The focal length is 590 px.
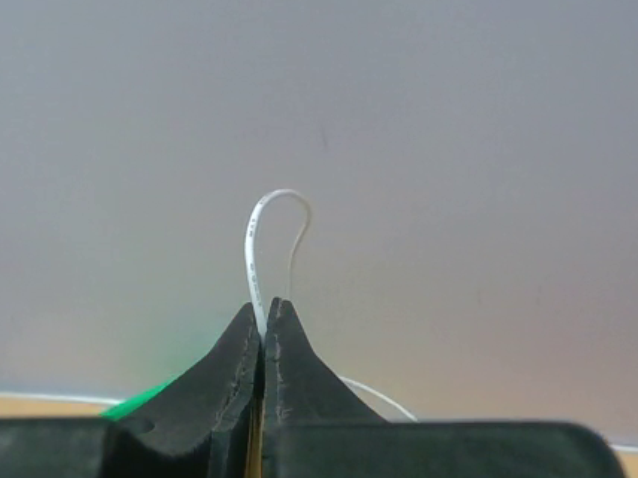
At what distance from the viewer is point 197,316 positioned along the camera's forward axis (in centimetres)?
60.1

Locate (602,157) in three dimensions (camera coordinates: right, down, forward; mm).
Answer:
(195, -56, 413)

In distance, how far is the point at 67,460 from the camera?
3.2 cm

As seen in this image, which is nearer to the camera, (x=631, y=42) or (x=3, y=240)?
(x=631, y=42)

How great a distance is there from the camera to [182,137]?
48.4 cm

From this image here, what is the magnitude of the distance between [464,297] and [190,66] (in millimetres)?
293

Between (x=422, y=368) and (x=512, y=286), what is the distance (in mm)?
128

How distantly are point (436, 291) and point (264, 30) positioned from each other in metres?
0.26

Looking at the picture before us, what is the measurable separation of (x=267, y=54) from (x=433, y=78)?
0.393ft

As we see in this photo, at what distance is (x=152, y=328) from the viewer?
0.63 m

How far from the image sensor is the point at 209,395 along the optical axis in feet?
0.28

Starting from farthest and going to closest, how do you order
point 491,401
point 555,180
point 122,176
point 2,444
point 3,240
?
1. point 3,240
2. point 491,401
3. point 122,176
4. point 555,180
5. point 2,444

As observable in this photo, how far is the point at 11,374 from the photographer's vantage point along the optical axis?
29.59 inches

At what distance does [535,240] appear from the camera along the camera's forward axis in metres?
0.46

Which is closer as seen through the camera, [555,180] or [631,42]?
[631,42]

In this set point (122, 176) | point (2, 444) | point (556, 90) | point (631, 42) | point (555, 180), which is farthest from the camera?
point (122, 176)

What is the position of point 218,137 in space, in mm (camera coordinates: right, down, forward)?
(-82, -83, 476)

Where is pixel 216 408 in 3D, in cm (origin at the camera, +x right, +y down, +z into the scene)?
(-1.4, 2.4, 8.1)

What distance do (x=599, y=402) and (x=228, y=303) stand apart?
1.157 feet

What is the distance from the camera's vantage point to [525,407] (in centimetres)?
55.8

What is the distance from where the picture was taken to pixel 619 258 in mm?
452

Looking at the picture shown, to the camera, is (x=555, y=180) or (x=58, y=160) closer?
(x=555, y=180)

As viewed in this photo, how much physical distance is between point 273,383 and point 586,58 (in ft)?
1.20
